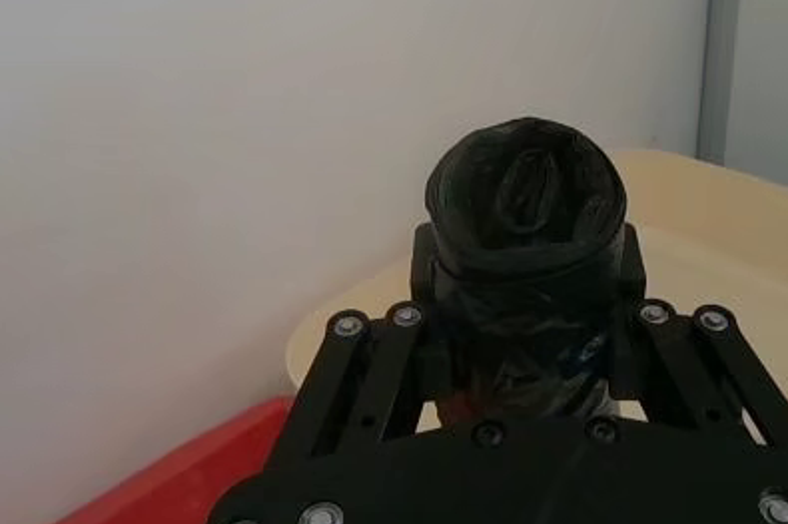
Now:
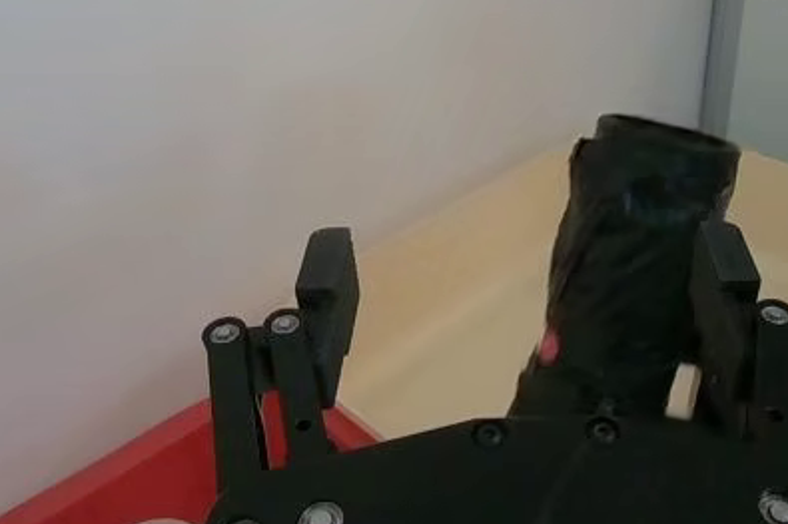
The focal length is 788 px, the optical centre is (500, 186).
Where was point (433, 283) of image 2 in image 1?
hidden
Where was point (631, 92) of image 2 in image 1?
[627, 113]
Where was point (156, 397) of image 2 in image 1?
[170, 423]
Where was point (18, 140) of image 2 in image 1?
[39, 180]
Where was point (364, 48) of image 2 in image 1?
[366, 82]
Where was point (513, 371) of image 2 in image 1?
hidden
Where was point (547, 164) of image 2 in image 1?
hidden
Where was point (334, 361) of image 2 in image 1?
on the gripper
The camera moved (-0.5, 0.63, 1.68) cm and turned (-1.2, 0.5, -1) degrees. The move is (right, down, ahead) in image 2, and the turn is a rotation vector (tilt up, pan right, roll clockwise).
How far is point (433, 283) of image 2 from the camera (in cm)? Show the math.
Same point in image 1: hidden, so can't triangulate
Depth ≈ 53.9 cm
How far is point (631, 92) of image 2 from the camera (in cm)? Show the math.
Same point in image 1: (627, 113)
Lens distortion: small
With the camera's turn undone = (627, 113) rotated by (1.2, -0.5, 1) degrees = (622, 99)
Shift in x = 622 − 631 = -9 px, too small to triangulate
Depth ≈ 72.5 cm
